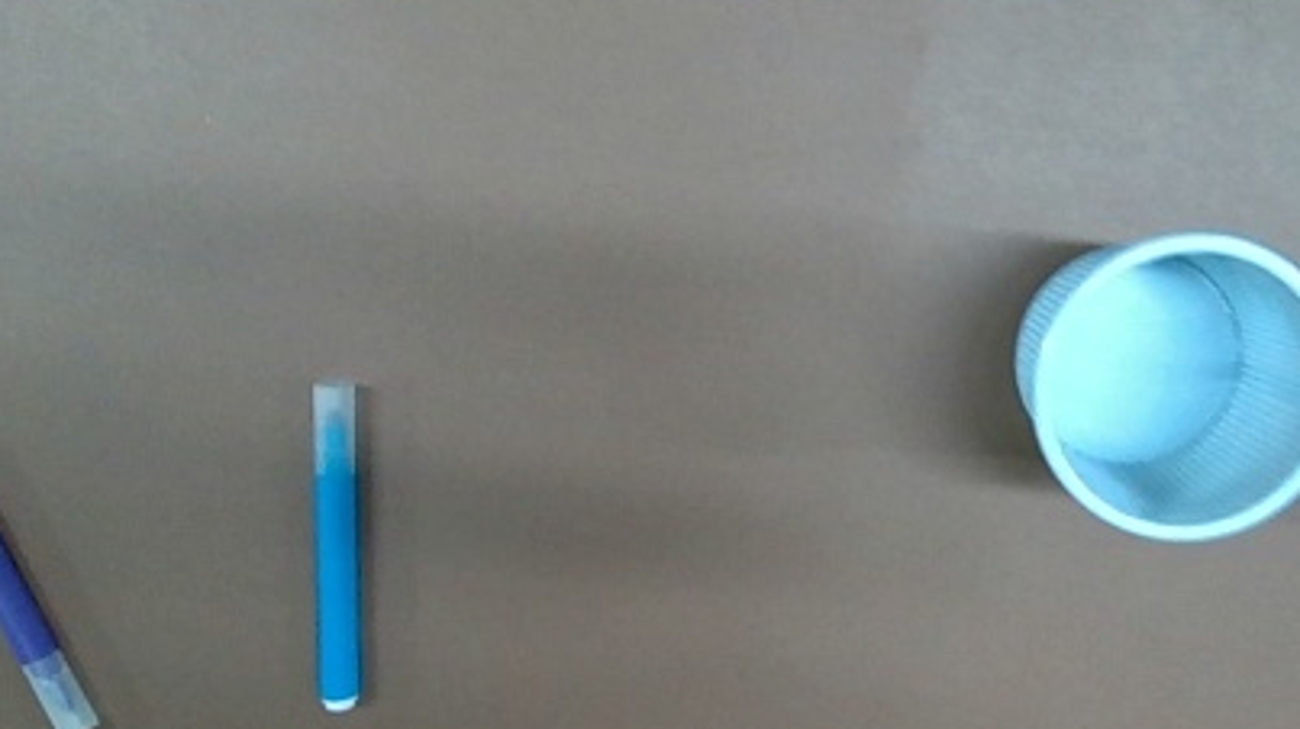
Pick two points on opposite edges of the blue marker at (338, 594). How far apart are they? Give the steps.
True size ≈ 13.1 cm
Endpoints: (335, 382), (340, 711)
Size in the image = sqrt((340 - 335)^2 + (711 - 382)^2) = 329 px
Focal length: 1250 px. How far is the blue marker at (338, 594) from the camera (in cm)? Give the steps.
Distance from the camera = focal length * true size / size in the image = 1250 * 13.1 / 329 = 49.8 cm
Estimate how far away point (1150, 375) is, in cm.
45.2
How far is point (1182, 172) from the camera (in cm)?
43.6
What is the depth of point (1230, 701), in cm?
48.5
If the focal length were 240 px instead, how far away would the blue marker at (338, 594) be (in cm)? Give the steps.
Distance from the camera = focal length * true size / size in the image = 240 * 13.1 / 329 = 9.6 cm
